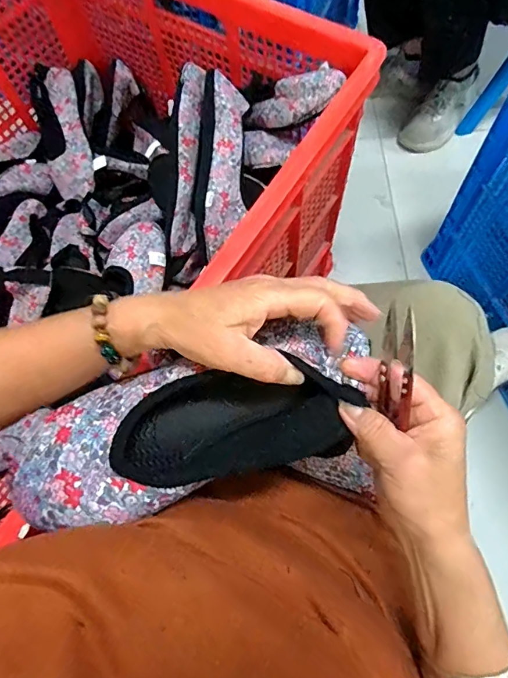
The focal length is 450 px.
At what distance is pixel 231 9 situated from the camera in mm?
674

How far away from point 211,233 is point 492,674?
1.652ft

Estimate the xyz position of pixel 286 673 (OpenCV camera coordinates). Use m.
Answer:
(0.015, 0.157, 0.217)

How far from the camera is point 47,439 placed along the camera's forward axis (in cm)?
30.9

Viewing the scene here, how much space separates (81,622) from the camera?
0.211 m

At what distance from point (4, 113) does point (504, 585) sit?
140.9 cm

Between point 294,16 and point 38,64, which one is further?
point 38,64

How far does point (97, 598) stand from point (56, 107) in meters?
0.915

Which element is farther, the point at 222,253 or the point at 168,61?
the point at 168,61

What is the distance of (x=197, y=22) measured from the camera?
0.720 metres

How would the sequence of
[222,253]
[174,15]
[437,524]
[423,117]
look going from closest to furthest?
[437,524] → [222,253] → [174,15] → [423,117]

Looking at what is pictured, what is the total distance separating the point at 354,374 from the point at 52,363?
0.206m

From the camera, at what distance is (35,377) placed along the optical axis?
1.026ft

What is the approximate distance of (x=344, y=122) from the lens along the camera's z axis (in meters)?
0.554

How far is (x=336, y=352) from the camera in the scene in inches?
11.83

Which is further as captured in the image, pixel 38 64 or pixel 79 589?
pixel 38 64

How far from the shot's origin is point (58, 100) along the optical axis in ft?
2.841

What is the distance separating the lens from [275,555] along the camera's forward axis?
0.287m

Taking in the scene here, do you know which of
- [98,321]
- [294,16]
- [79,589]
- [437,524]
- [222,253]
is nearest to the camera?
[79,589]

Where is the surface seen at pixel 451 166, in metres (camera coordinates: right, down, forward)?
(0.545, -0.475, 1.221)

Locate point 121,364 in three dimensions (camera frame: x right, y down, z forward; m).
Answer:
(-0.091, 0.017, 0.309)

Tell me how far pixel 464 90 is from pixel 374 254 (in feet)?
1.608

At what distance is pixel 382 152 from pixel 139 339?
1166mm
